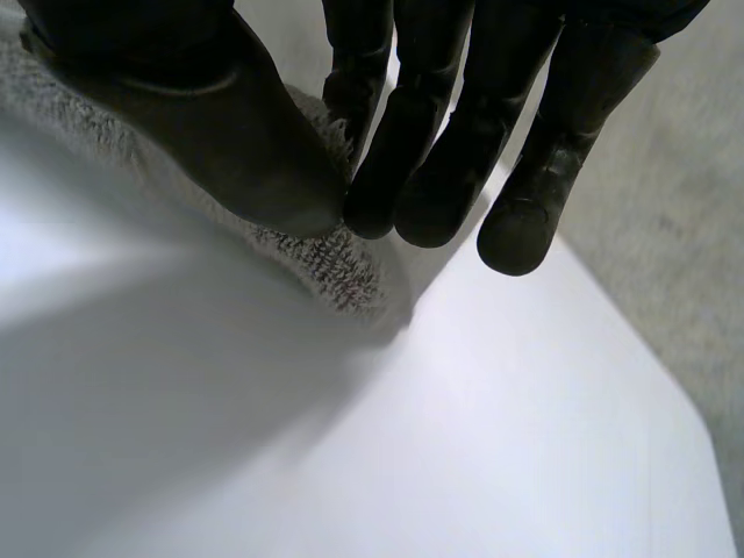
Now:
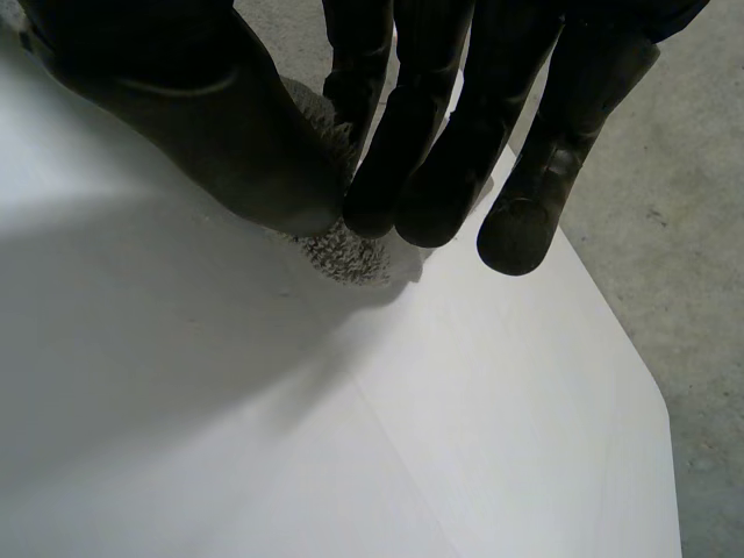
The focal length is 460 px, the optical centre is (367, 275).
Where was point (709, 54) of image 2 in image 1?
[707, 49]
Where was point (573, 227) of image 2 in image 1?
[582, 243]
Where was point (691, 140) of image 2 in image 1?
[697, 141]
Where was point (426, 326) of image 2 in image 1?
[417, 412]
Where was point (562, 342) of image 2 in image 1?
[581, 385]
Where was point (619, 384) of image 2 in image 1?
[651, 417]
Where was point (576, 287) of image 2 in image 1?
[591, 312]
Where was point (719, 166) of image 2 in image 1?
[732, 166]
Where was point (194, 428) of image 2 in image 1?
out of view
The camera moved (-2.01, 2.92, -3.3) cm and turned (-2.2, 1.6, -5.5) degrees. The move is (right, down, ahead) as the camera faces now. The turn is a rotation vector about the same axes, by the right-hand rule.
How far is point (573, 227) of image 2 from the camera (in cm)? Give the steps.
In image 1: (582, 243)
Lens distortion: small
Without the rotation = (582, 243) rotated by (2.2, -1.6, 5.5) degrees = (570, 246)
Shift in y = 246 - 227 = 19 px
Pixels from centre = 246 - 275 = -29 px
Depth = (focal length * move down - pixels from centre * move ahead) / shift = (460 * 2.92 - (-29) * (-3.3)) / 19 = (1343.2 - 95.7) / 19 = 1247.5 / 19 = 65.7 cm
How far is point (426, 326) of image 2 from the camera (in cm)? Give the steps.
In image 1: (417, 412)
Lens distortion: small
Without the rotation = (417, 412) rotated by (2.2, -1.6, 5.5) degrees = (391, 396)
Shift in y = 396 - 326 = 70 px
Pixels from centre = 396 - 275 = 121 px
Depth = (focal length * move down - pixels from centre * move ahead) / shift = (460 * 2.92 - 121 * (-3.3)) / 70 = (1343.2 - (-399.3)) / 70 = 1742.5 / 70 = 24.9 cm
